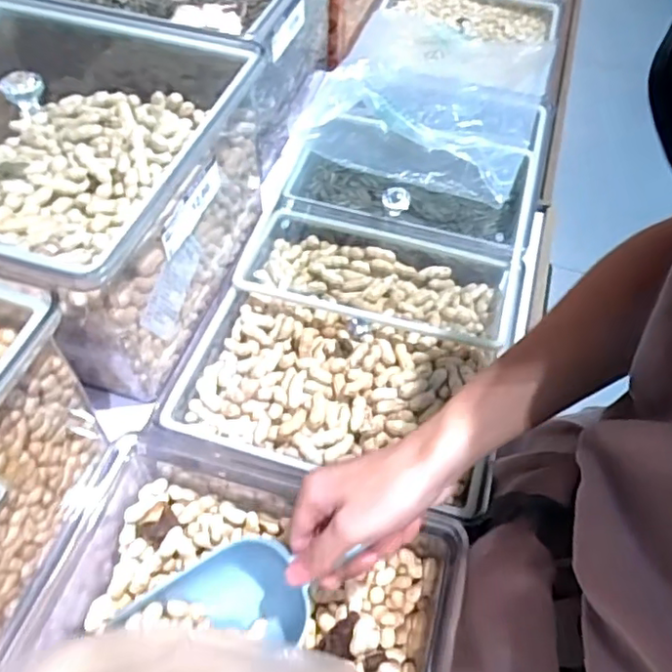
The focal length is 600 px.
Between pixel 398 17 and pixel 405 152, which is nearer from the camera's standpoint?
pixel 405 152

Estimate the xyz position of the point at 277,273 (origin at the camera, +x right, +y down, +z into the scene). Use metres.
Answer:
(-0.064, -0.071, 0.667)

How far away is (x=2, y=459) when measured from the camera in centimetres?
39.2

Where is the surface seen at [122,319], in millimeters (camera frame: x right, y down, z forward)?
(-160, -13, 462)

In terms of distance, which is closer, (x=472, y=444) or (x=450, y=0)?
(x=472, y=444)

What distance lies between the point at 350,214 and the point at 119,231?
0.273 meters

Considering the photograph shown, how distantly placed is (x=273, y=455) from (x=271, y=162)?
384mm

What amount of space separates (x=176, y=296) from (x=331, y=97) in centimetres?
33.5

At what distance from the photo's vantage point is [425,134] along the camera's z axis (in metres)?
0.690

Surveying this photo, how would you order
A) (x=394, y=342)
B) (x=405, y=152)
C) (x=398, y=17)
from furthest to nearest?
1. (x=398, y=17)
2. (x=405, y=152)
3. (x=394, y=342)

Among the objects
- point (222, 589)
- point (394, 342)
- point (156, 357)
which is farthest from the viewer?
point (394, 342)

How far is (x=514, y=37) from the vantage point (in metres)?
0.929

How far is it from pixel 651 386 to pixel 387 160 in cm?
48.0

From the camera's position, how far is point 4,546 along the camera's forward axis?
423 millimetres

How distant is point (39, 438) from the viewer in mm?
421

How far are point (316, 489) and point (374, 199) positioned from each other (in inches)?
17.12

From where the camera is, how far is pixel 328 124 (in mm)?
726

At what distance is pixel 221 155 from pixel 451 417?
1.128 feet

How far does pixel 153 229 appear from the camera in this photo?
0.466 meters

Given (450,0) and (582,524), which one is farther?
(450,0)

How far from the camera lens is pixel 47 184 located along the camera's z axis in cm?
54.8

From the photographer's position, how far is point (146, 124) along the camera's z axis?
591 millimetres

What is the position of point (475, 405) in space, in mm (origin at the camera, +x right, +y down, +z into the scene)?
(92, 45, 394)
